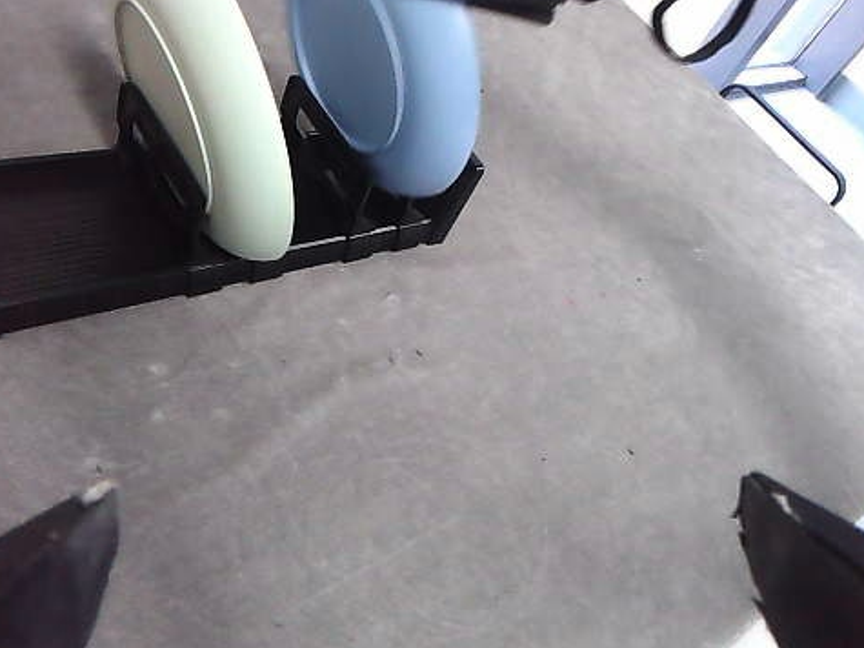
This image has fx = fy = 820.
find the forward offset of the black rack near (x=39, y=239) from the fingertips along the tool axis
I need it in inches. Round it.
Around 14 inches forward.
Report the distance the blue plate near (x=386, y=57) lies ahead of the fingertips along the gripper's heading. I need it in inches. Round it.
15 inches more.
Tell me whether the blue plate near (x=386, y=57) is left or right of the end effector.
It's left for the blue plate near (x=386, y=57).
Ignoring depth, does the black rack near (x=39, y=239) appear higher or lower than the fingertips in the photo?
The black rack near (x=39, y=239) is higher in the photo.
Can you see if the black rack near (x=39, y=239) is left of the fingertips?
Yes
